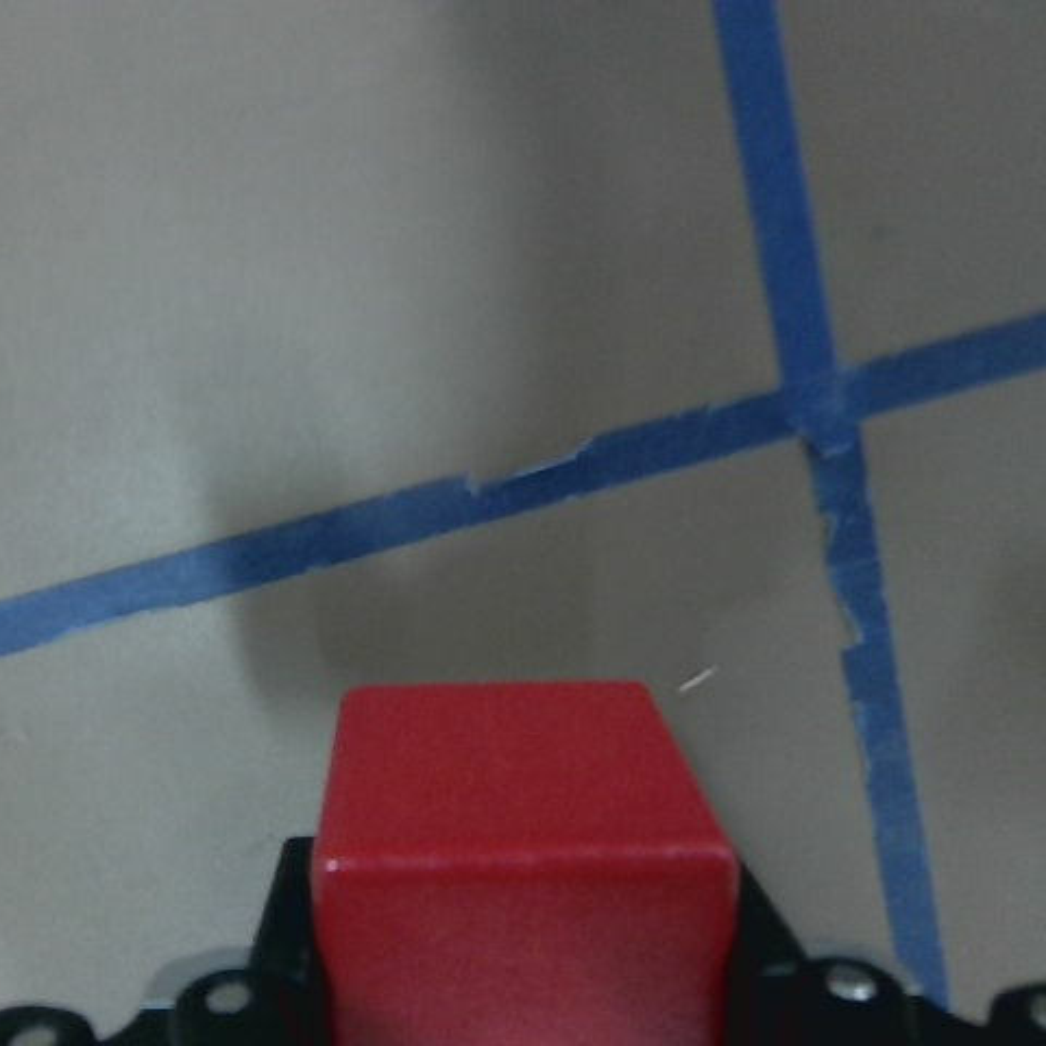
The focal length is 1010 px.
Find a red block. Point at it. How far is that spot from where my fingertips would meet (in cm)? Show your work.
Where the fingertips would meet: pixel (502, 889), depth ~ 16.0 cm
Red block: pixel (528, 866), depth ~ 12.2 cm
Forward = object depth - fingertip depth = 12.2 - 16.0 = -3.8 cm
Right of the fingertips ~ 0.0 cm
Down from the fingertips ~ -1.6 cm
Total distance = sqrt(forward**2 + right**2 + down**2) = sqrt((-3.8)**2 + 0.0**2 + (-1.6)**2) = 4.1 cm
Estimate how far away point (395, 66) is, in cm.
16.1
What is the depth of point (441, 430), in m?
0.18
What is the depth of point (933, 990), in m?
0.21
